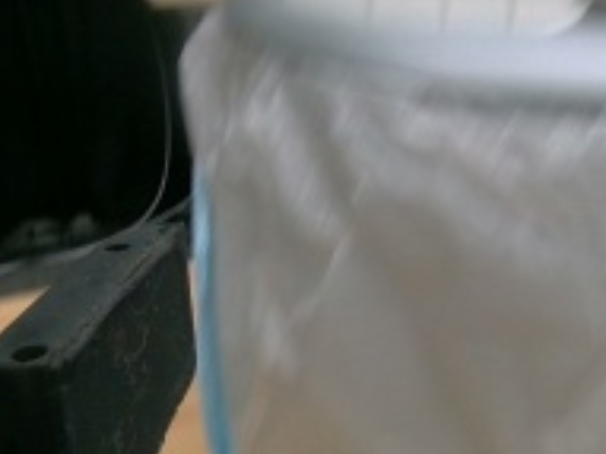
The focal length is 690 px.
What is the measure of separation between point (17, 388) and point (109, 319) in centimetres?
1.2

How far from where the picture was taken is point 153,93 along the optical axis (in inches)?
79.33

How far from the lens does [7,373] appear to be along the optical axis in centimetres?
6.8

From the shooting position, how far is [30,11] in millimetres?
1900

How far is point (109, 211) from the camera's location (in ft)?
7.026

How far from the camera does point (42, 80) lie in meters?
1.972

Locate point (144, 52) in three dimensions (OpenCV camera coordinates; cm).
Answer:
(-43.4, -48.5, 197.1)

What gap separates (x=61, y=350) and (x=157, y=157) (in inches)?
81.48

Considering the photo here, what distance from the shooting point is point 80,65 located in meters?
1.966

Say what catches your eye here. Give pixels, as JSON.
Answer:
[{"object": "liner", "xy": [531, 322]}]

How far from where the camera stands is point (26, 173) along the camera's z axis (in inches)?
81.25

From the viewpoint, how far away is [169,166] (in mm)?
2102

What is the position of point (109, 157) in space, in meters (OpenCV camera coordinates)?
(-0.556, -0.203, 2.076)
